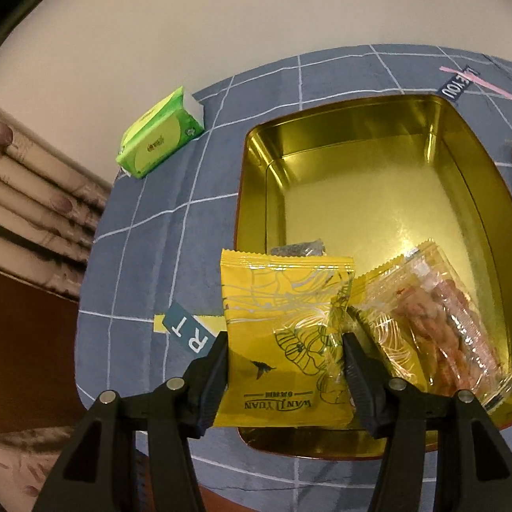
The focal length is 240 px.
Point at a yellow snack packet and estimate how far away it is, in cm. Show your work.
Pixel: (284, 306)
Edges: (229, 338), (341, 342)
Size in pixels = √((341 - 229)² + (342 - 338)²) = 112 px
True size ≈ 5.0 cm
Depth = focal length × true size / size in pixels = 240 × 5.0 / 112 = 10.7 cm
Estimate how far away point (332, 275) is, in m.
0.106
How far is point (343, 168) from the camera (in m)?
0.191
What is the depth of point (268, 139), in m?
0.190
